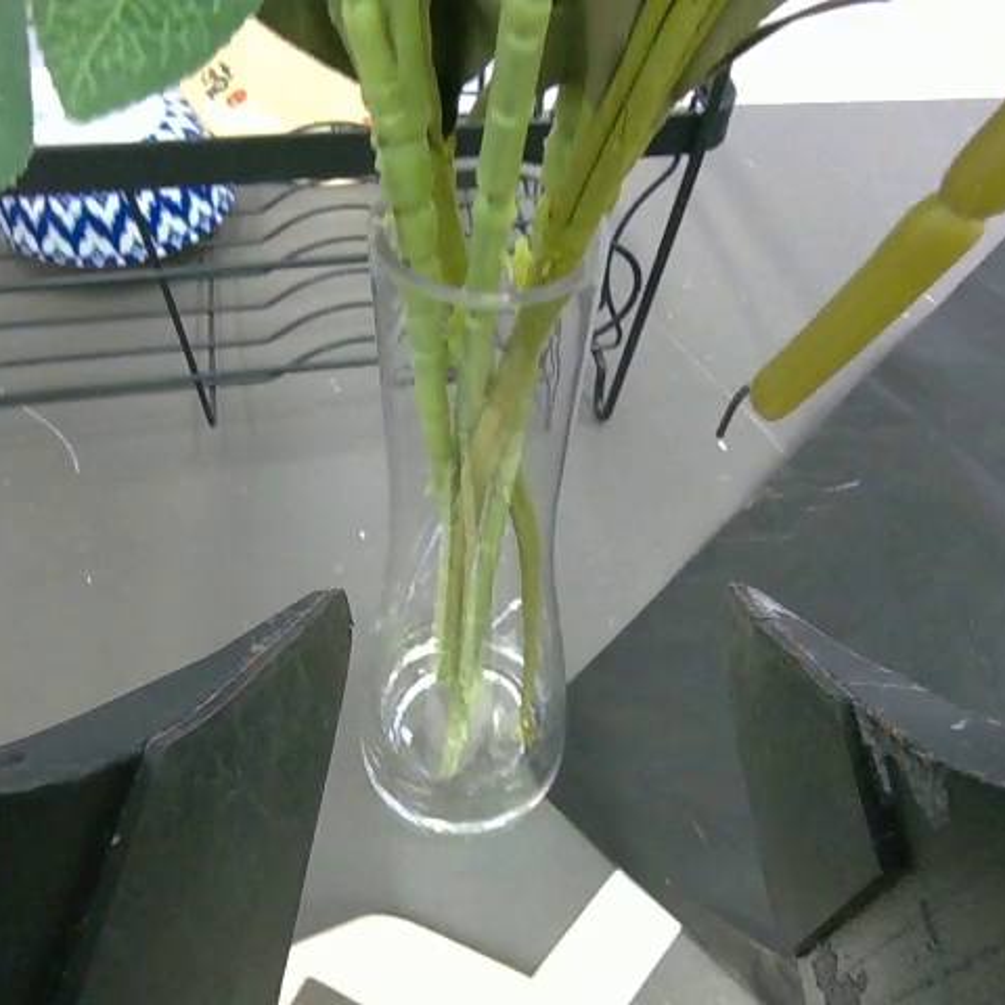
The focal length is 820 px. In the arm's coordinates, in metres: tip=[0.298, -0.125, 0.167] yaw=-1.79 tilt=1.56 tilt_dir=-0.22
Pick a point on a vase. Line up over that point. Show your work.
Vase: at (461, 744)
Spot straight below the gripper: (495, 856)
Gap right in the picture ≈ -0.013 m
Gap up in the picture ≈ 0.021 m
Picture right, in the arm's axes = (cos(yaw), sin(yaw)) = (cos(-1.79), sin(-1.79)) = (-0.217, -0.976)
Picture up, in the arm's axes = (-sin(yaw), cos(yaw)) = (0.976, -0.217)
Move = gap right · picture right + gap up · picture up = -0.013 · (-0.217, -0.976) + 0.021 · (0.976, -0.217) = (0.023, 0.008) m
Target = tip + move = (0.298, -0.125) + (0.023, 0.008) = (0.321, -0.117) m
Length of the move = √(0.023² + 0.008²) = 0.024 m
Lined up before the move (within 0.02 m)? 0.024 ≥ 0.02, so no
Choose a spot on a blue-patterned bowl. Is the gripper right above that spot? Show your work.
Blue-patterned bowl: at (70, 229)
Spot straight below the gripper: (495, 856)
Gap right in the picture ≈ -0.207 m
Gap up in the picture ≈ 0.252 m
Picture right, in the arm's axes = (cos(yaw), sin(yaw)) = (cos(-1.79), sin(-1.79)) = (-0.217, -0.976)
Picture up, in the arm's axes = (-sin(yaw), cos(yaw)) = (0.976, -0.217)
Move = gap right · picture right + gap up · picture up = -0.207 · (-0.217, -0.976) + 0.252 · (0.976, -0.217) = (0.291, 0.147) m
Target = tip + move = (0.298, -0.125) + (0.291, 0.147) = (0.589, 0.022) m
Length of the move = √(0.291² + 0.147²) = 0.326 m
Lined up (within 0.02 m)? 0.326 ≥ 0.02, so no
